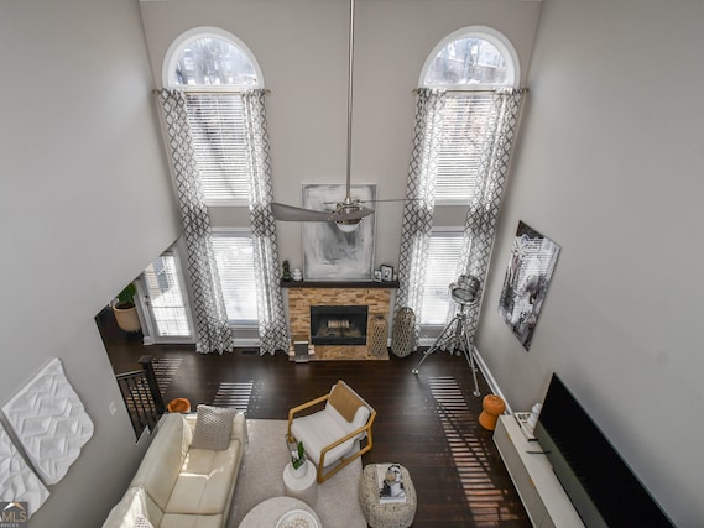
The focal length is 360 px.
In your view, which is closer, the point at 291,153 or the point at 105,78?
the point at 105,78

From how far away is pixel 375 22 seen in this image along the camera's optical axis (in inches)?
182

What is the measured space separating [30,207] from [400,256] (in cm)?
457

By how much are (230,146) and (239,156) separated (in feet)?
0.58

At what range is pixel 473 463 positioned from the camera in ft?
15.3

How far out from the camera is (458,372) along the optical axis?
6.15m

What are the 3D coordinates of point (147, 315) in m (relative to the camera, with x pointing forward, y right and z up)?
(6.39, -3.66, -0.93)

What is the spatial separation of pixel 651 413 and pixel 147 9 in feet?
22.2

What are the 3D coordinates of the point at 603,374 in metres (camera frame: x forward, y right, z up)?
(3.43, 2.35, -1.03)

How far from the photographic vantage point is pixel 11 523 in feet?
8.47

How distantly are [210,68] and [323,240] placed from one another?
285 cm

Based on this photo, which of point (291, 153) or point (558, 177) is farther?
point (291, 153)

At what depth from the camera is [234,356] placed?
6.35 metres

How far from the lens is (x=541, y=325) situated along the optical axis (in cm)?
447

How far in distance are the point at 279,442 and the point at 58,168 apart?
13.2 feet

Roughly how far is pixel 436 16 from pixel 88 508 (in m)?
6.73

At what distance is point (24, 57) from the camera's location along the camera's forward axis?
109 inches

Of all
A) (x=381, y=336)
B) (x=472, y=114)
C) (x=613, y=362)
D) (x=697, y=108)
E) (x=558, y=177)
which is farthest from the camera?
(x=381, y=336)

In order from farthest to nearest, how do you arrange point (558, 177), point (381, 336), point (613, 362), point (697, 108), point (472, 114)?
point (381, 336), point (472, 114), point (558, 177), point (613, 362), point (697, 108)

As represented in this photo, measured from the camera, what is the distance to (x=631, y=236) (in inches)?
122

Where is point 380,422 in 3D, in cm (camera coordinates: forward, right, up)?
(518, 41, -228)

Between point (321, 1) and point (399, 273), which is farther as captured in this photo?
point (399, 273)

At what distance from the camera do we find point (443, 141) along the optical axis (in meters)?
5.32
